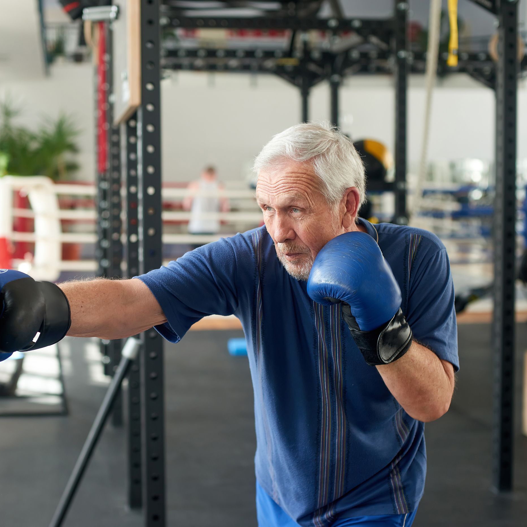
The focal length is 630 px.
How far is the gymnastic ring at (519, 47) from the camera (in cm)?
510.9
